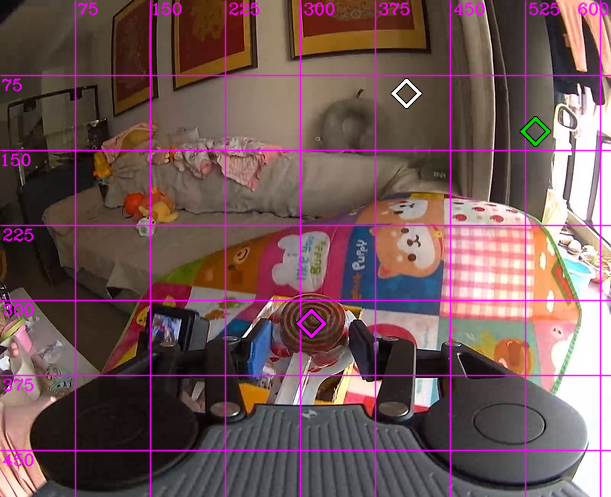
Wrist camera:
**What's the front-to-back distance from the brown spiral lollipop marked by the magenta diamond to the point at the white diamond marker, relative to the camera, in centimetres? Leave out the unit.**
96.9

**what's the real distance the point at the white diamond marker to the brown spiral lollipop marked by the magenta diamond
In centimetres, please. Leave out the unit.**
132.0

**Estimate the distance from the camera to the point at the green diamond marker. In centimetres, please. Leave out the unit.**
68.7

